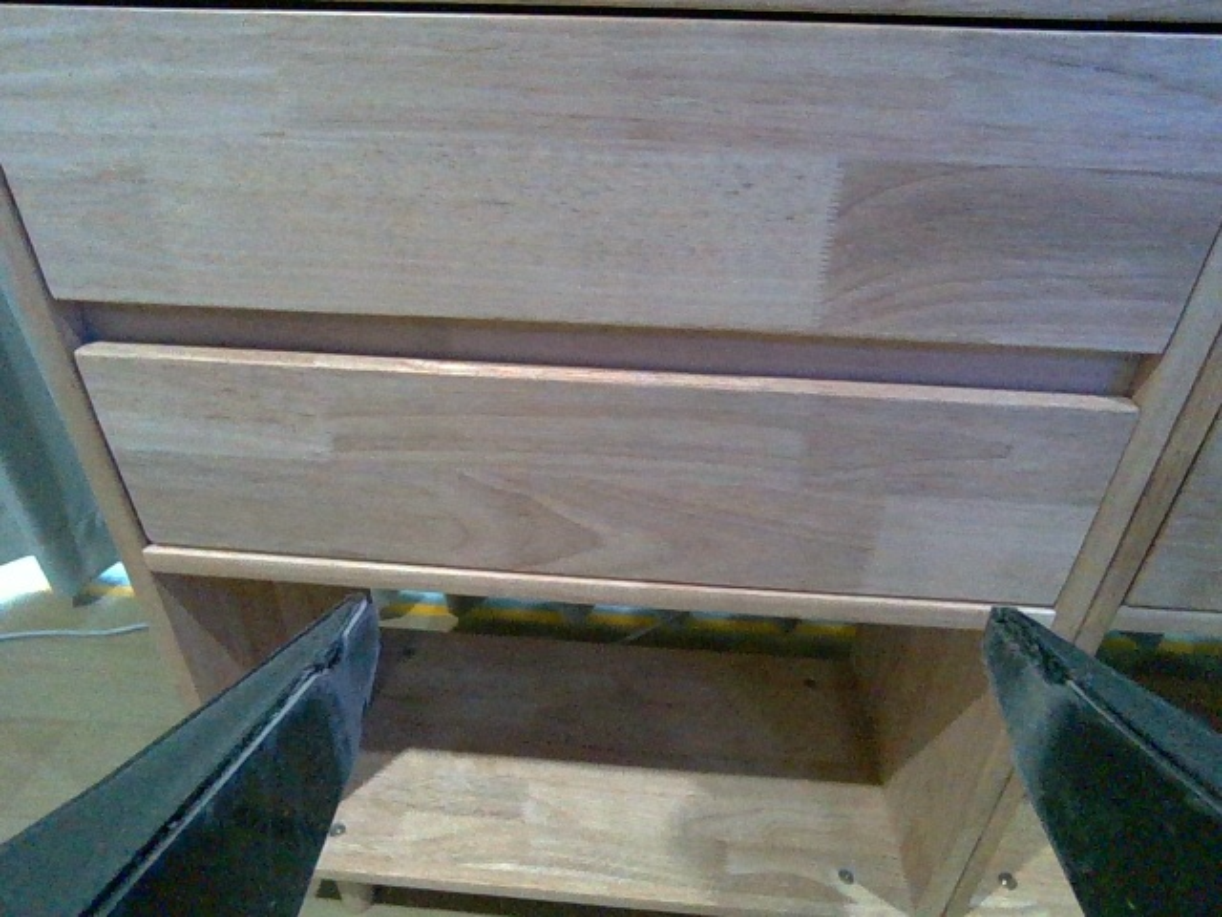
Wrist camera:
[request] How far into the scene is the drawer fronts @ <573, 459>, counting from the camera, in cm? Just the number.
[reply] 40.9
